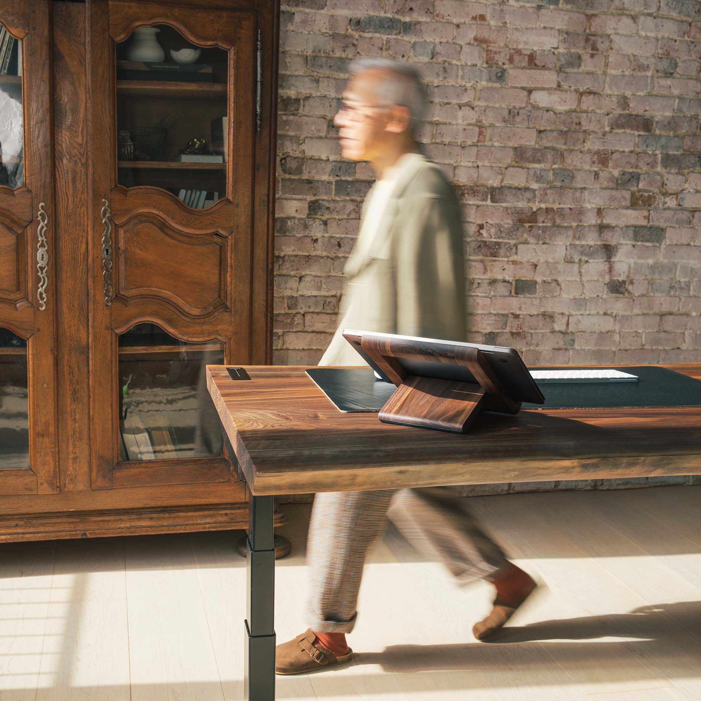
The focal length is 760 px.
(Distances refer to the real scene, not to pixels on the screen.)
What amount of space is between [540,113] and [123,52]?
68.2 inches

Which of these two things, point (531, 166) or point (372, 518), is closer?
point (372, 518)

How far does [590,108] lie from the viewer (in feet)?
10.8

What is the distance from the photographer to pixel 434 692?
1.97 m

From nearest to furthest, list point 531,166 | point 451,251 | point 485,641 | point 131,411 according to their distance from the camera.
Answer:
point 451,251, point 485,641, point 131,411, point 531,166

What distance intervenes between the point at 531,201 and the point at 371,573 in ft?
5.62

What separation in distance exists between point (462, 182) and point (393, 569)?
1.60 metres

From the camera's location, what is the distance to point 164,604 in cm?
237

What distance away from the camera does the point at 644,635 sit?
7.50 feet

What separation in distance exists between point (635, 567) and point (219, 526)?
1493 mm

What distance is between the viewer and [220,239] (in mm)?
2588

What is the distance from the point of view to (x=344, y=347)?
84.4 inches

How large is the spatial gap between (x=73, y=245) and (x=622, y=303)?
236cm

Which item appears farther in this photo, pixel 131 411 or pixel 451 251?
pixel 131 411

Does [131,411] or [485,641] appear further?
[131,411]

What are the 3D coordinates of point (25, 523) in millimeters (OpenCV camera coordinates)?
(-1084, 579, 2553)

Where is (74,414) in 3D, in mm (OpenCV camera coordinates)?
(-925, 214, 2559)

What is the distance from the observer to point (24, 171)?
7.93 ft

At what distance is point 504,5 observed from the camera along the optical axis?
3125mm

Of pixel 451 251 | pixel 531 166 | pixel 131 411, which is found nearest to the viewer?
pixel 451 251

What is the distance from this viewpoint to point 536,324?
3406 millimetres

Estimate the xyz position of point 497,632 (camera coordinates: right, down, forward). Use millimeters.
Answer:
(425, 817, 2217)

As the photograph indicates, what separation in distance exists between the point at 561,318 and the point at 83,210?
6.81ft
